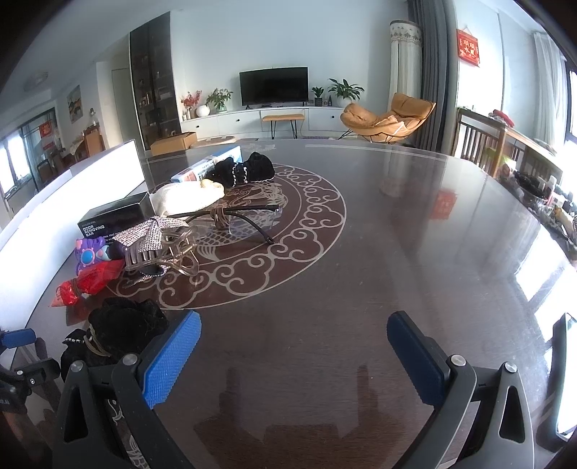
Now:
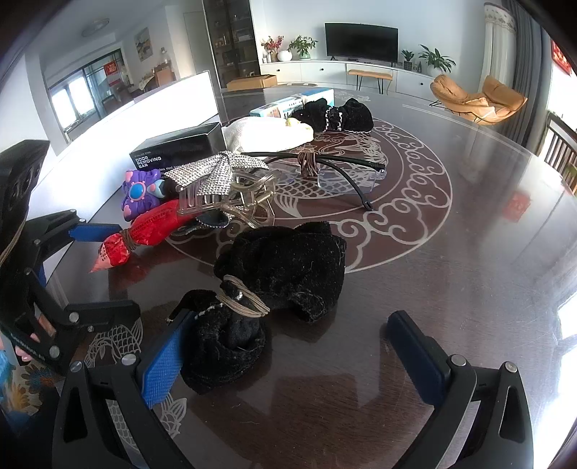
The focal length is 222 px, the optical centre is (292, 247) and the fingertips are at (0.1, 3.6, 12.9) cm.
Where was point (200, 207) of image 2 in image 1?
[141, 263]
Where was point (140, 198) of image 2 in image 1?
[90, 263]
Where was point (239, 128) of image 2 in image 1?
[163, 195]
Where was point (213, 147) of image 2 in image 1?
[144, 213]
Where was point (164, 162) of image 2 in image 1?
[107, 230]
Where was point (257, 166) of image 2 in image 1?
[180, 225]
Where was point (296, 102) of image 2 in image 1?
[208, 164]
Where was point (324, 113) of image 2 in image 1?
[231, 170]
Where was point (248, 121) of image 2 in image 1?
[170, 188]
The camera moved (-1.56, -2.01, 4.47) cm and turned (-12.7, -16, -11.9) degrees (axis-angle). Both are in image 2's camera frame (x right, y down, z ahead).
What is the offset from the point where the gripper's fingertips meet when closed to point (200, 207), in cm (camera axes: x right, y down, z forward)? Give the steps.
In image 1: (141, 263)
Lens distortion: too large to triangulate
Estimated depth ≈ 13.4 cm
Right of the camera ≈ -6.0 cm
Down from the camera ≈ -2.6 cm
From the fingertips = (right, down, depth) − fingertips = (-6.0, -2.6, 13.4) − (0.1, 3.6, 12.9) = (-6.1, -6.2, 0.5) cm
Between the fingers? no
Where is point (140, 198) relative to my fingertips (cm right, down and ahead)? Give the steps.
In image 1: (90, 263)
Lens distortion: too large to triangulate
Estimated depth ≈ 18.0 cm
Right of the camera ≈ -15.3 cm
Down from the camera ≈ -4.9 cm
From the fingertips = (right, down, depth) − fingertips = (-15.3, -4.9, 18.0) − (0.1, 3.6, 12.9) = (-15.4, -8.5, 5.1) cm
Between the fingers? no
